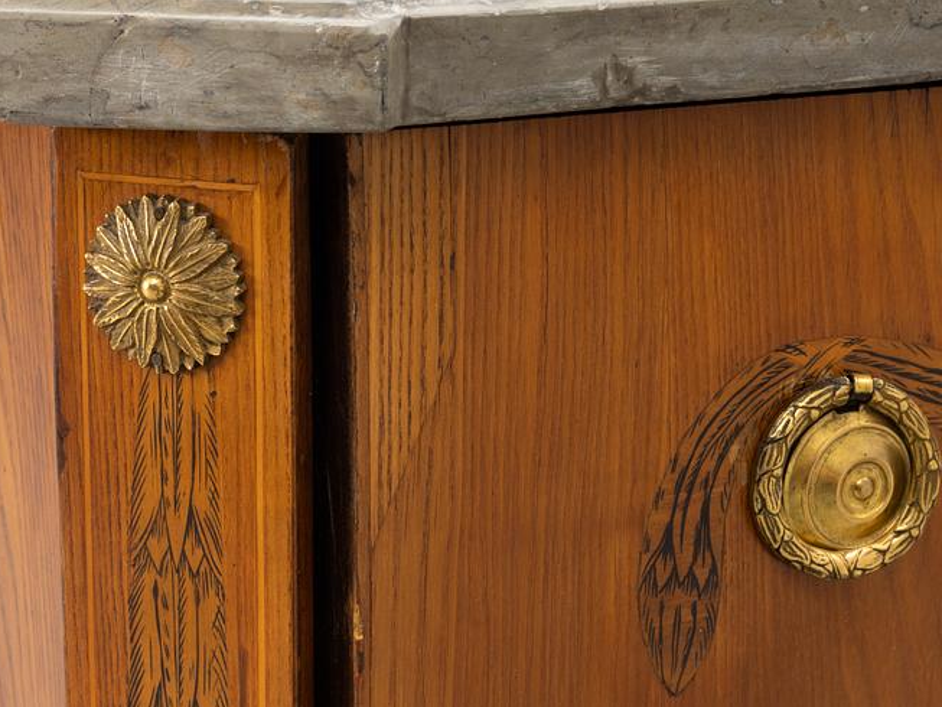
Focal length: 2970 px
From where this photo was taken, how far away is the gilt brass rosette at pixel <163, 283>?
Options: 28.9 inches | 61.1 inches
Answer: 28.9 inches
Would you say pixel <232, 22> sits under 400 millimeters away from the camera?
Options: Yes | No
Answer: No
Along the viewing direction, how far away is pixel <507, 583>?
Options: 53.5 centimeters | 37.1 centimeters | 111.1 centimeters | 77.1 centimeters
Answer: 77.1 centimeters
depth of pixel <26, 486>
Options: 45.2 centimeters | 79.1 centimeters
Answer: 79.1 centimeters
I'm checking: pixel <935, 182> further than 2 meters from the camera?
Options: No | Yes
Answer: No
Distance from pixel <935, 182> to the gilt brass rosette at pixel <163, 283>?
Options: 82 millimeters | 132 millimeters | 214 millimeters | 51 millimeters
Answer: 214 millimeters
